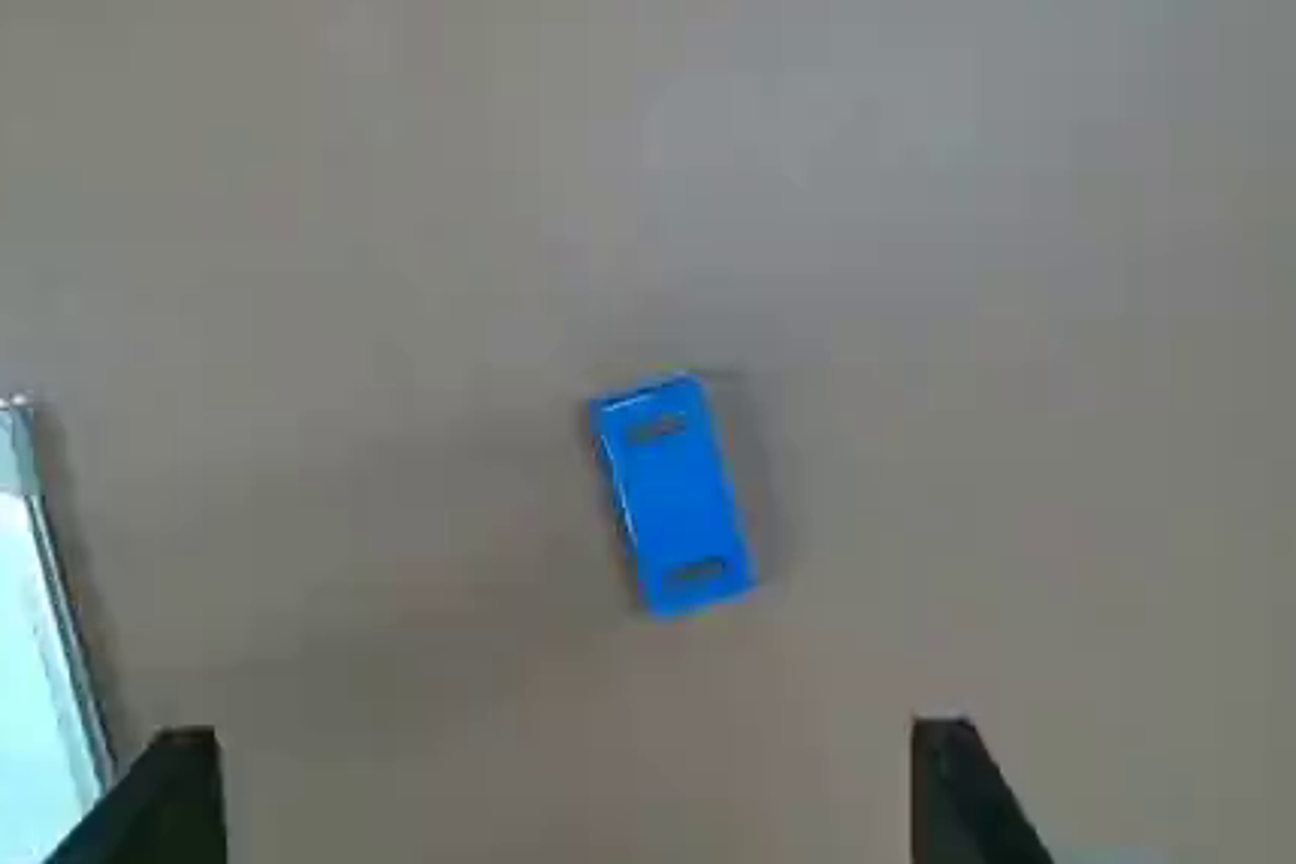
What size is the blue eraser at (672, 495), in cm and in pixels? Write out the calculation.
Real size ≈ 10.7 cm
Opposite edges: (643, 388), (703, 603)
Size in pixels = √((703 − 643)² + (603 − 388)²) = 223 px
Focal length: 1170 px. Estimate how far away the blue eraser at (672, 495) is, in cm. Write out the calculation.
Distance from the camera = focal length × real size / size in pixels = 1170 × 10.7 / 223 = 56.1 cm
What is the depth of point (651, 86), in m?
0.58
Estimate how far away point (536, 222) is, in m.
0.58
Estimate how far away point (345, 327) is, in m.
0.59
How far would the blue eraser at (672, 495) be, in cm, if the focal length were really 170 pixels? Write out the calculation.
Distance from the camera = focal length × real size / size in pixels = 170 × 10.7 / 223 = 8.2 cm
